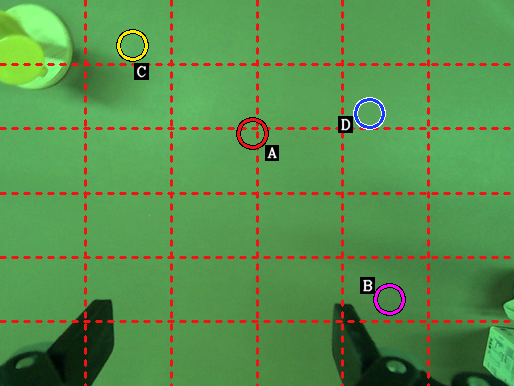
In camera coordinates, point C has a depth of 22.9 in.
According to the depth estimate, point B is 24.8 in from the camera.
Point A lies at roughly 23.5 in from the camera.
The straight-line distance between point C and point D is 15.4 in.
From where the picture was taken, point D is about 23.1 in away.
